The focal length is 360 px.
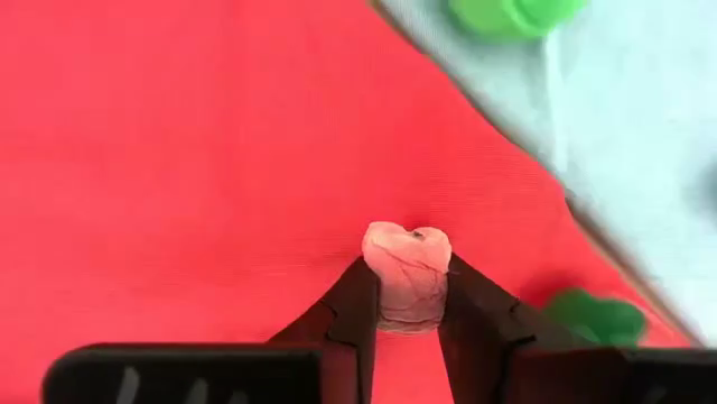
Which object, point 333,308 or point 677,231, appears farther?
point 677,231

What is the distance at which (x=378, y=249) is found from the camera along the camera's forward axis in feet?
0.307

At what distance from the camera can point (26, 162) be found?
0.383 ft

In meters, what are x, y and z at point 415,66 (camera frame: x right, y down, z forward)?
(0.018, -0.047, 0.122)

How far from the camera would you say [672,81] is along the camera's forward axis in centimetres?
13.1

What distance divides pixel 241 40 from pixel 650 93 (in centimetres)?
14.5

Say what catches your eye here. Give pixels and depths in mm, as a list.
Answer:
- small pink toy fruit (406,267): 91 mm

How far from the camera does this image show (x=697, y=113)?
0.131 meters

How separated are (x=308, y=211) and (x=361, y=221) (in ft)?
0.059

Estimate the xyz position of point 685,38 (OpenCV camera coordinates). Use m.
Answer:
(0.117, -0.061, 0.131)

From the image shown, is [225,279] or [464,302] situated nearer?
[464,302]

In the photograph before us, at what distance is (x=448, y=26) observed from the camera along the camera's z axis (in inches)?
4.84

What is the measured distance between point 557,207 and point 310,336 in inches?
4.10

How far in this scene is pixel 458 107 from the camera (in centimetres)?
12.4

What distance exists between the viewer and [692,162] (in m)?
0.131

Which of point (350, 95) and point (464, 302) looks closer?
point (464, 302)

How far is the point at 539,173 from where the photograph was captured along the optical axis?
126 millimetres

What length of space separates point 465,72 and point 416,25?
0.023m
